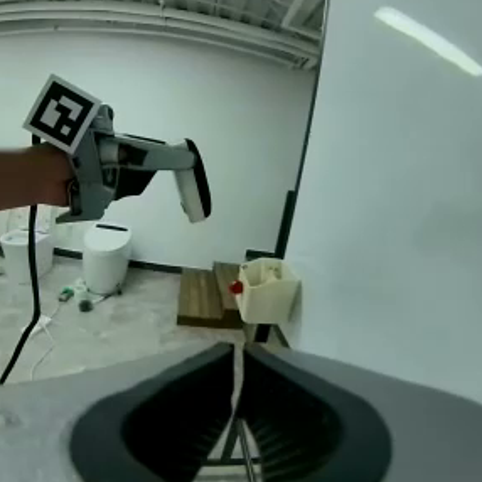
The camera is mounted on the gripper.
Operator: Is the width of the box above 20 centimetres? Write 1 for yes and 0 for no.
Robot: 0
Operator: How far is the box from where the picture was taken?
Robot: 47.2 centimetres from the camera.
